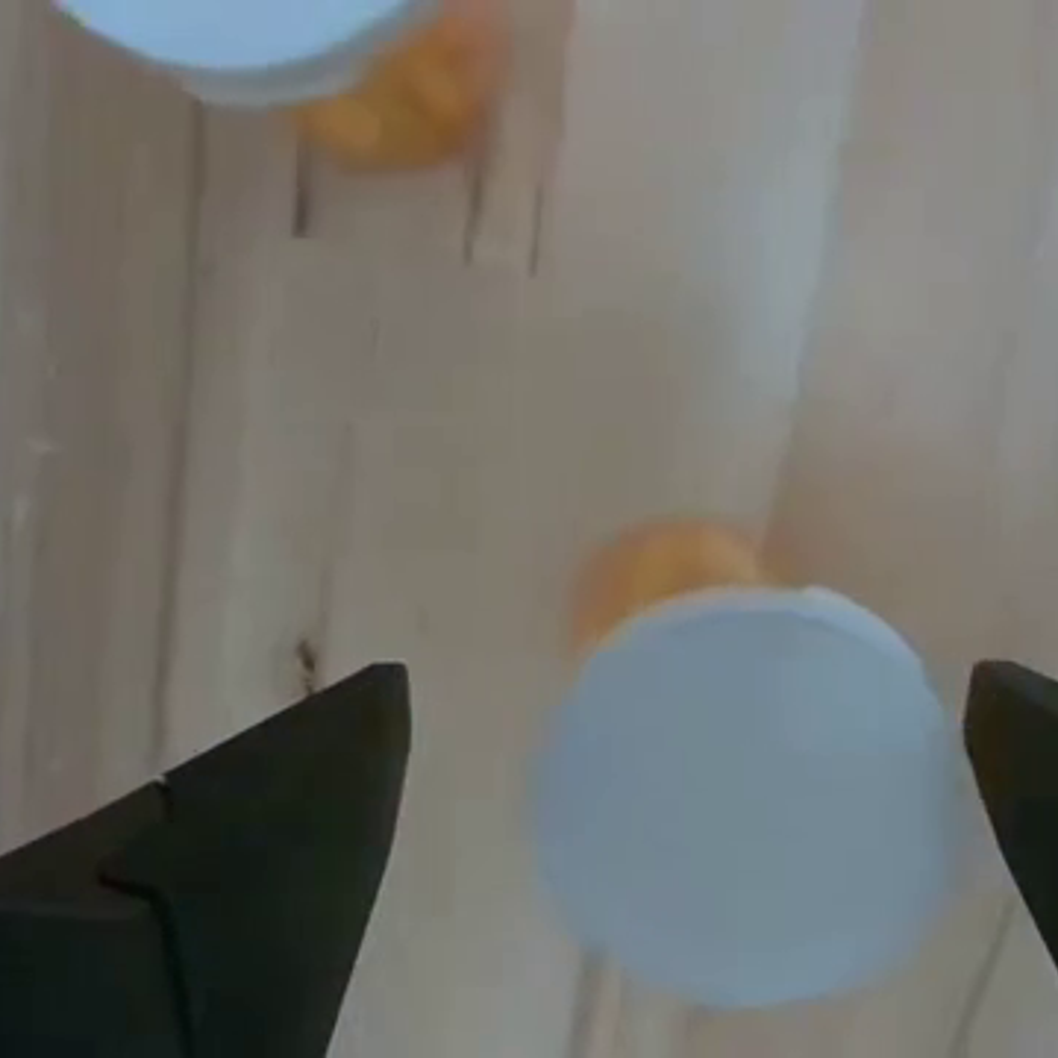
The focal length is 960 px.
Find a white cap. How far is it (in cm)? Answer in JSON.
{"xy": [750, 789], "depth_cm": 9.6}
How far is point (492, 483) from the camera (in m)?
0.16
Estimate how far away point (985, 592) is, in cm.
16.1
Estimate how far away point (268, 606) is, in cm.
15.9
